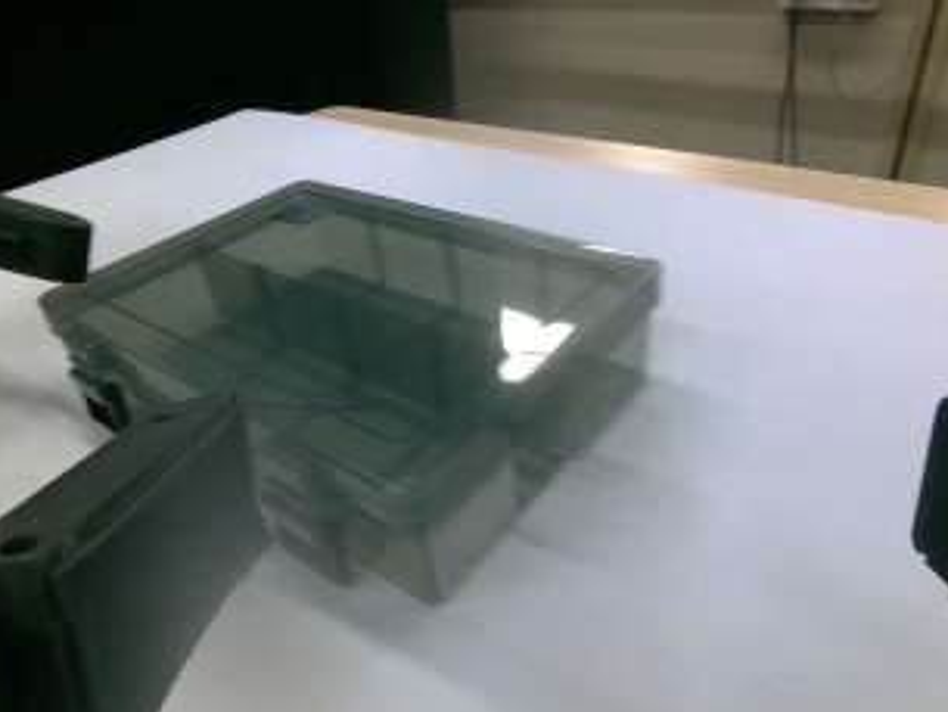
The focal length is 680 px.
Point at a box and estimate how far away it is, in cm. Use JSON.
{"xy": [418, 334], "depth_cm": 22.8}
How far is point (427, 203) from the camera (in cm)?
41.6
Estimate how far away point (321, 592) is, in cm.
19.3
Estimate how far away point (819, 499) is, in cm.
20.6
